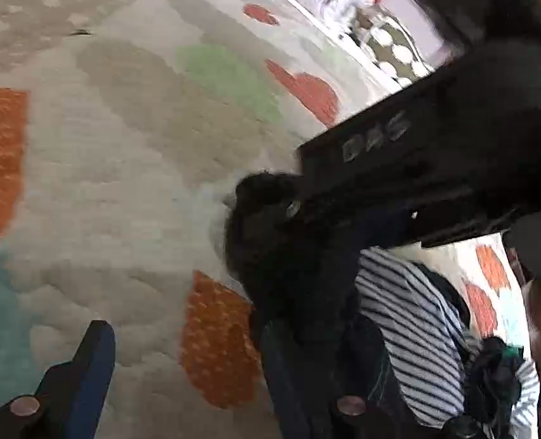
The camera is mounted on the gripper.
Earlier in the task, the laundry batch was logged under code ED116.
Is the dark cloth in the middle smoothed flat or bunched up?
Bunched up
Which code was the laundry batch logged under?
ED116
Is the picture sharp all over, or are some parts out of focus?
Some parts are out of focus, and the image is rather soft overall.
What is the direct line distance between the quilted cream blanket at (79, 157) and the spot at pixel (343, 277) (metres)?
0.122
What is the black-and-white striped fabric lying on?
The cream, patterned bedding
